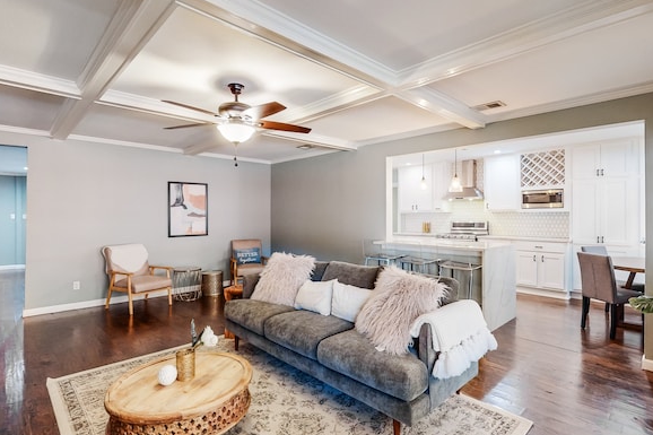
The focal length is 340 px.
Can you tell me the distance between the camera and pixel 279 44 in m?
2.22

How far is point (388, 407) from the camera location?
2081 millimetres

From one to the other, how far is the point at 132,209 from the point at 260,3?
4794 millimetres

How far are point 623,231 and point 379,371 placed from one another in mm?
5366

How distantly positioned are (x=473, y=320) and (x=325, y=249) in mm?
4002

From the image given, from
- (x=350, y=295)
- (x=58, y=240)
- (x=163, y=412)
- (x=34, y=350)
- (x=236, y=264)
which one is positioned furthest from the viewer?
(x=236, y=264)

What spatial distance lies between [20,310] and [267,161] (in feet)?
15.1

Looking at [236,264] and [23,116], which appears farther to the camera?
[236,264]

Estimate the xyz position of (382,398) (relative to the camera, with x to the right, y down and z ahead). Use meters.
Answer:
(0.35, 1.11, 2.12)

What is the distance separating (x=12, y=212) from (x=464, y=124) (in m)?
10.6

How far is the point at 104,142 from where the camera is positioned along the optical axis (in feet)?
17.9

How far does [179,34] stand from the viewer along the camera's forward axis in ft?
7.49

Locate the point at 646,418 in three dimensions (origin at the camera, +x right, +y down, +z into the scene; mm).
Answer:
(2192, 1375, 2287)

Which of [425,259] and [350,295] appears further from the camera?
[425,259]

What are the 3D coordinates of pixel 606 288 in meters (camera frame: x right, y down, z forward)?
(3.26, 0.83, 3.89)

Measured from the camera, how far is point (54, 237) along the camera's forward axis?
5.07 meters

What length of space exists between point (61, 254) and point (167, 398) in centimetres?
434

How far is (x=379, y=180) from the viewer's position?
538cm

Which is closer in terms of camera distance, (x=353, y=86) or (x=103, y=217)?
(x=353, y=86)

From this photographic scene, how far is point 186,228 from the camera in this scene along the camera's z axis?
6.31m

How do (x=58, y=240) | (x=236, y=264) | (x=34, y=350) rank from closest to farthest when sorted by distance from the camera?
(x=34, y=350) < (x=58, y=240) < (x=236, y=264)

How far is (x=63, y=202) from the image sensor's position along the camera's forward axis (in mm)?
5124

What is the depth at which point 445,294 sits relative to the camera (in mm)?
2529
